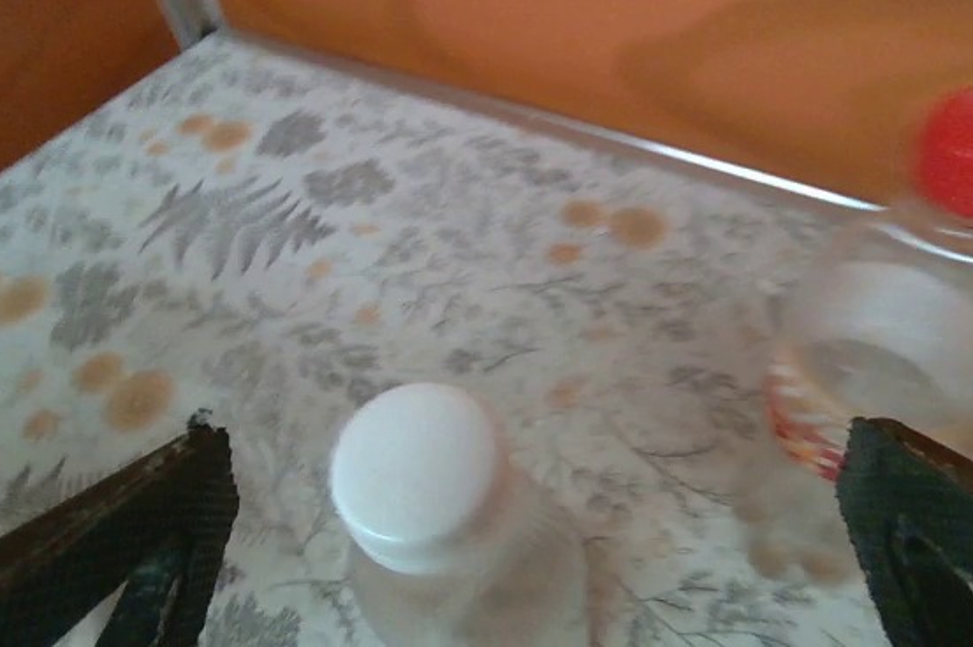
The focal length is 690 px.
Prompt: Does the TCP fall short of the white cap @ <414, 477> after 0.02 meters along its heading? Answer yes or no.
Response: yes

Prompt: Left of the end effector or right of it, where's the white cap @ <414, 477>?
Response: left

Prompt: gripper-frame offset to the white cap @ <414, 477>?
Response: left by 0.026 meters, down by 0.043 meters, forward by 0.037 meters

